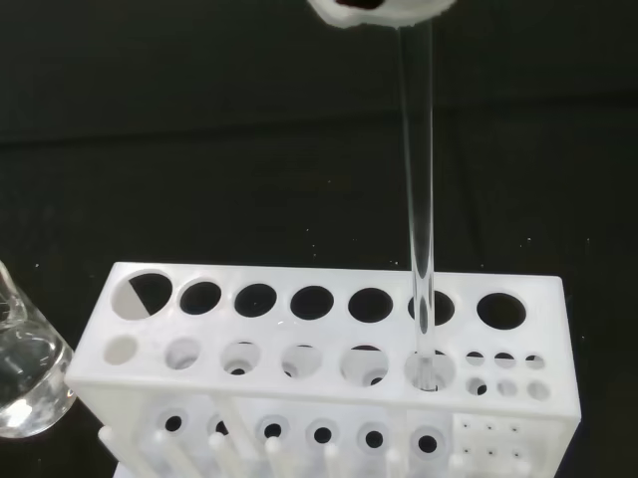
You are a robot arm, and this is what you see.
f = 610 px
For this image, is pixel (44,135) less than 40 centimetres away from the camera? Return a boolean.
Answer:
false
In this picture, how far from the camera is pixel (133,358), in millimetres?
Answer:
286 millimetres
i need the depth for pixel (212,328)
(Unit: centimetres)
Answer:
29.2 centimetres
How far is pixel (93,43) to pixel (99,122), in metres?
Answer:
0.144 metres
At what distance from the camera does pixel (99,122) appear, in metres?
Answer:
0.557 metres
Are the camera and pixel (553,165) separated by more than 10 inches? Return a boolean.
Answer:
true
